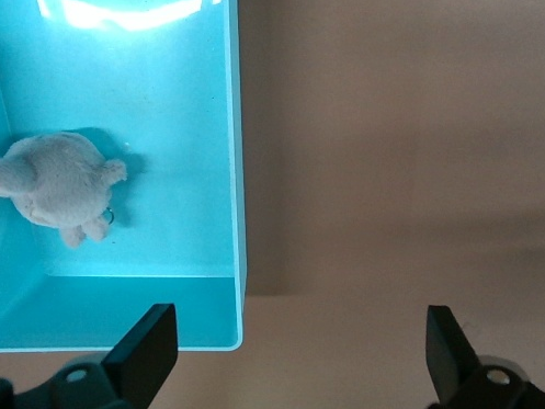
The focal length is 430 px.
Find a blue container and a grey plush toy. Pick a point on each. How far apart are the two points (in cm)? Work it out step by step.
Blue container: pixel (113, 49), depth ≈ 38.2 cm
Grey plush toy: pixel (57, 180), depth ≈ 34.9 cm
Gap in the image plane ≈ 12.1 cm
Depth gap = 38.2 − 34.9 = 3.3 cm
Total distance = √(gap in the image plane² + depth gap²) = √(12.1² + 3.3²) = 12.5 cm
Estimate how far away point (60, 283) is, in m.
0.451
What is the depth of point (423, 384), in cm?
54.7
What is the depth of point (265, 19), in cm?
38.0
